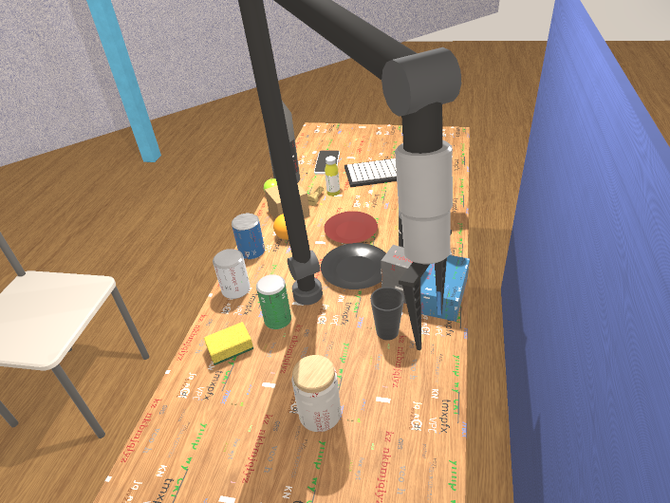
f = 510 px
The camera depth at the can at [232, 273] is 1.2 m.
The estimated distance from the plate at [350, 227] to the can at [232, 273] is 0.4 m.
The spot at [338, 135] lies at roughly 2.0 m from the camera.
The distance from the camera to the spot at [387, 168] is 1.7 m.
The range from the camera to the plate at [350, 227] is 1.5 m.
As far as I can tell, the cup at [387, 317] is 1.1 m from the camera.
